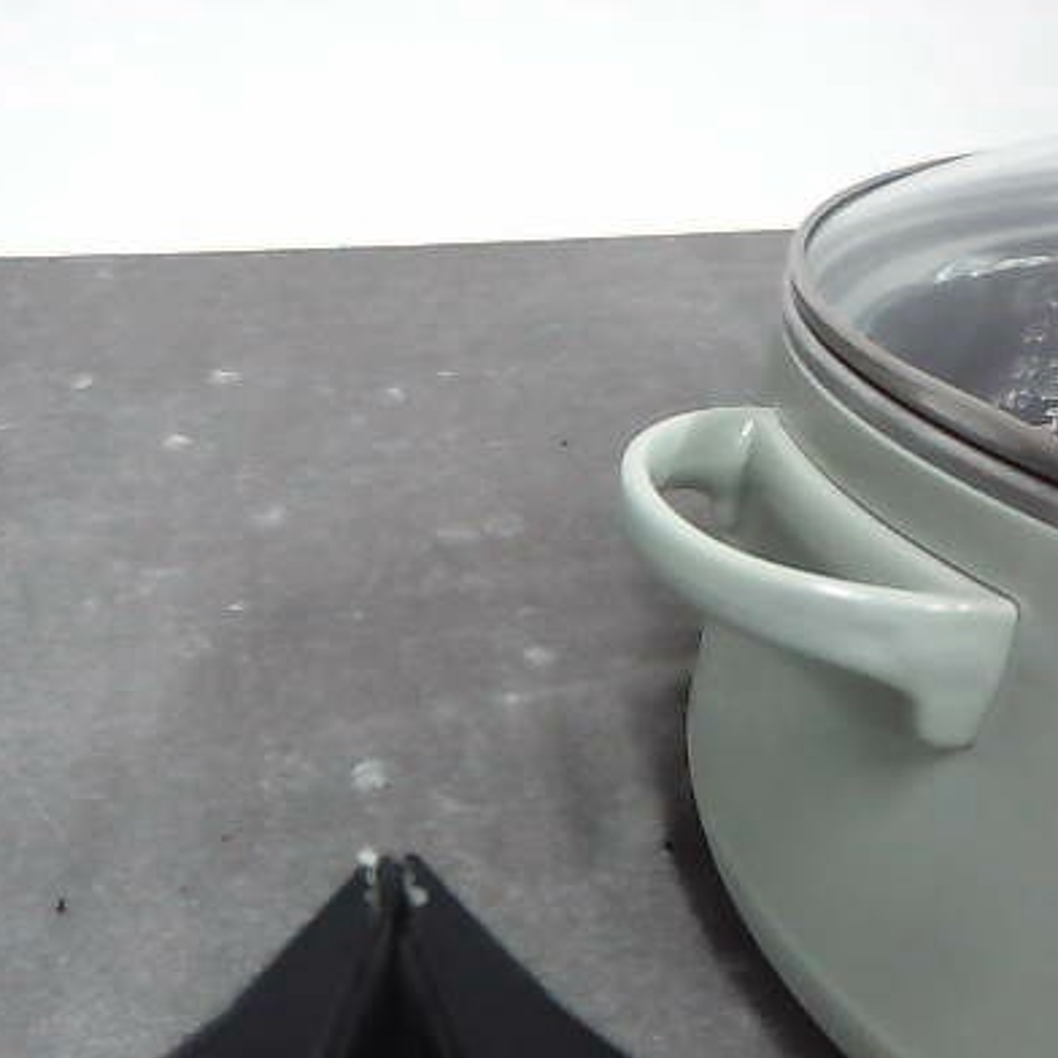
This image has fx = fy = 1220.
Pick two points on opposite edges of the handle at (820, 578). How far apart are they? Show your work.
Real size ≈ 7.2 cm
Edge pixels: (641, 435), (984, 710)
Size in the image = sqrt((984 - 641)^2 + (710 - 435)^2) = 440 px
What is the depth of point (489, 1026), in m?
0.09
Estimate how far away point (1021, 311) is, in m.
0.29
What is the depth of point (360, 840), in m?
0.30
